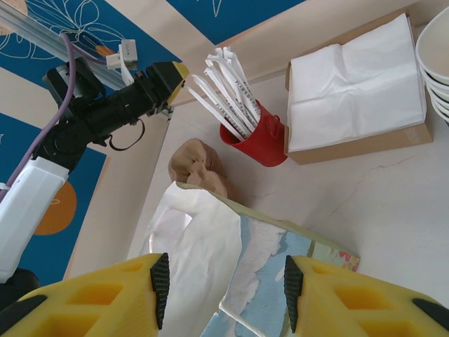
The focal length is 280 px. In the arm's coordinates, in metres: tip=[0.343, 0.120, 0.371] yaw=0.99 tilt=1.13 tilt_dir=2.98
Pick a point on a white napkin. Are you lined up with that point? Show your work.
White napkin: pixel (354, 90)
Where the gripper would land if lowered straight down: (421, 305)
Error right in the picture: about 0.006 m (measured parallel to the ground, though from here the point appears left of the landing spot)
Error up in the picture: about 0.310 m
Picture right, in the arm's axes = (cos(yaw), sin(yaw)) = (cos(0.99), sin(0.99)) = (0.549, 0.836)
Picture up, in the arm's axes = (-sin(yaw), cos(yaw)) = (-0.836, 0.549)
Move = error right * picture right + error up * picture up = 0.006 * (0.549, 0.836) + 0.310 * (-0.836, 0.549) = (-0.256, 0.175) m
Goal = tip + move = (0.343, 0.120) + (-0.256, 0.175) = (0.087, 0.295) m
Distance to move = sqrt((-0.256)^2 + 0.175^2) = 0.310 m
Lined up (within 0.02 m)? 0.310 >= 0.02, so no
